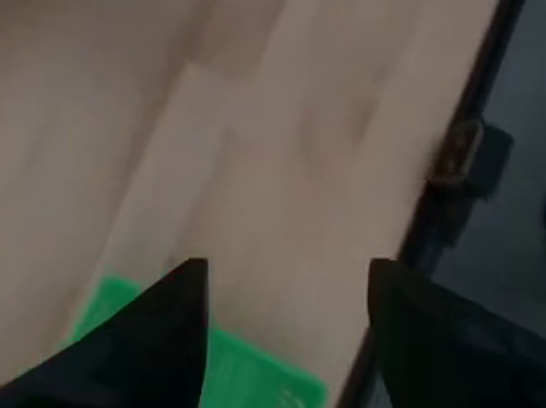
* **fingertip-to-green basket seen at x=242, y=398 displacement:** Left: 13 millimetres, down: 210 millimetres, forward: 211 millimetres
